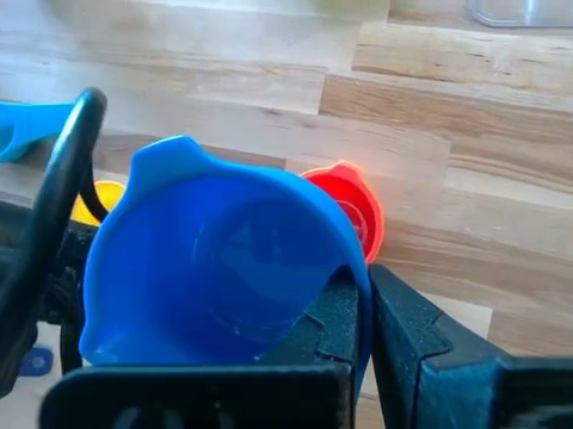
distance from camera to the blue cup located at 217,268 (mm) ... 134
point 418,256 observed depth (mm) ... 310
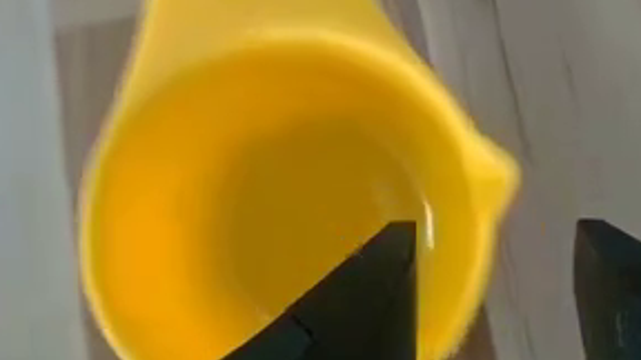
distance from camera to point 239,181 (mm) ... 153
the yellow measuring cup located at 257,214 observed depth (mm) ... 156
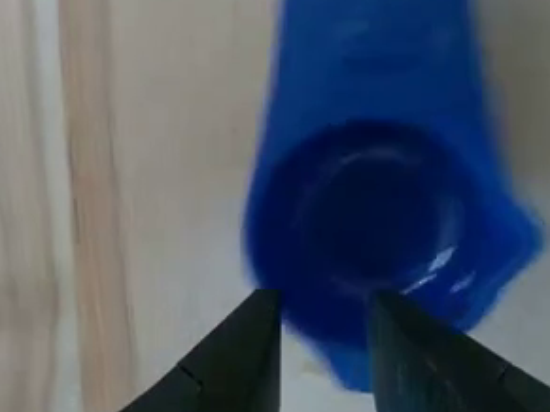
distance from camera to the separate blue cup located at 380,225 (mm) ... 132
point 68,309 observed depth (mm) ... 164
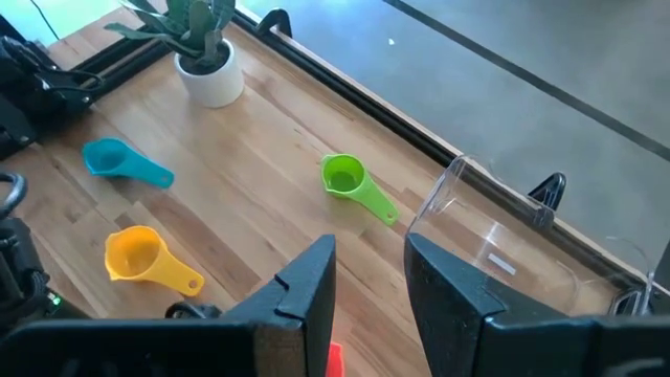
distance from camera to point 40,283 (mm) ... 218
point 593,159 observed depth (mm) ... 1545
